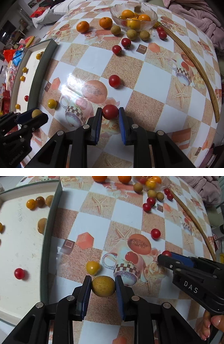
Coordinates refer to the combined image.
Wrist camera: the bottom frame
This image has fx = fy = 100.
Roughly how far is the yellow cherry tomato @ (92, 268) from the white tray @ (18, 254) in the actual scene? (in centimeters) Roughly is fine. Answer: 15 centimeters
Looking at this photo, what's the depth of the brownish-yellow round fruit @ (103, 286)? (in centimeters) Roughly is fine. Answer: 11 centimeters
Any idea how wide the yellow cherry tomato @ (92, 268) is? (in centimeters) Roughly is fine. Answer: 2 centimeters
How far away does the yellow cherry tomato @ (92, 268) sit from the point where this was shot? (in centimeters) Roughly is fine. Answer: 16 centimeters
